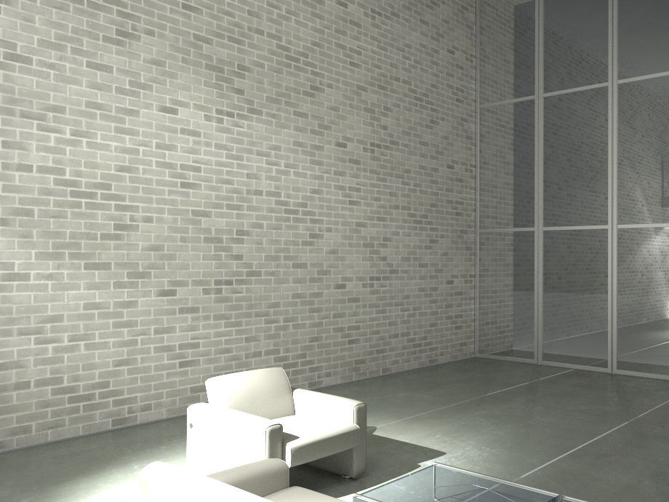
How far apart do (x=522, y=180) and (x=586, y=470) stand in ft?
19.0

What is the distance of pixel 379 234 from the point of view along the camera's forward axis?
8508 mm

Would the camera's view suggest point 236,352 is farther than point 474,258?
No

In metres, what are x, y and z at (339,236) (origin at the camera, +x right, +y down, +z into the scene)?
(0.07, -0.17, 7.96)

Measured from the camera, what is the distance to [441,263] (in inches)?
376

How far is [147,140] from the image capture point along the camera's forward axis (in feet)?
19.9

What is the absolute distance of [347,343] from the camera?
8058 millimetres

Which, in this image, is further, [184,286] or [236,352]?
[236,352]

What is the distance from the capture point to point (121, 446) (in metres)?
5.29

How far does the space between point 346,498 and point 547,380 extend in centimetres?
487

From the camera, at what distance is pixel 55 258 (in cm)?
543

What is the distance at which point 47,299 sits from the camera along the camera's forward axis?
5.39 metres

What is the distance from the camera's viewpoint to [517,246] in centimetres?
974

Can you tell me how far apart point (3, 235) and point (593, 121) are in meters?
7.51

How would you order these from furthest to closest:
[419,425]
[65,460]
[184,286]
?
[184,286], [419,425], [65,460]

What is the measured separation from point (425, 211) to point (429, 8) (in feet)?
9.71

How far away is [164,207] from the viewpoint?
618 centimetres

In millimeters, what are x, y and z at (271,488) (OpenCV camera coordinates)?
(-301, 1136, 3089)

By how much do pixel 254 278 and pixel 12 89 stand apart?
2.93 m

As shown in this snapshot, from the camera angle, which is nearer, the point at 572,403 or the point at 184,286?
the point at 184,286

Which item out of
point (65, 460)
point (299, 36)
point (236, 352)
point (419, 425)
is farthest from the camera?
point (299, 36)

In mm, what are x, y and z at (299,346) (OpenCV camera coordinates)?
(-398, 1105, 7455)

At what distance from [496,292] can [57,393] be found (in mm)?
6658
